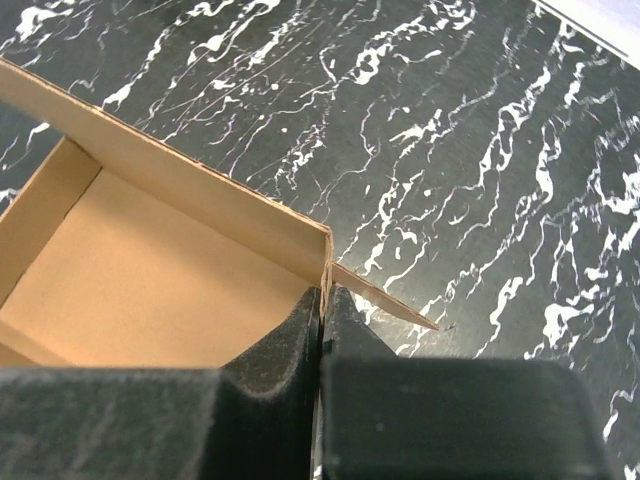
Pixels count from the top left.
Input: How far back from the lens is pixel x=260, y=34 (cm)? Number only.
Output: 45.8
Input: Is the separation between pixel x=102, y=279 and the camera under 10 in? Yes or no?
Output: no
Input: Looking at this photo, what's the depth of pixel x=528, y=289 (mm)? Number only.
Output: 403
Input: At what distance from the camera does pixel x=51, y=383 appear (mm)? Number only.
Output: 34
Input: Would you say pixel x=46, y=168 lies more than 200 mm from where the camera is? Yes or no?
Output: yes
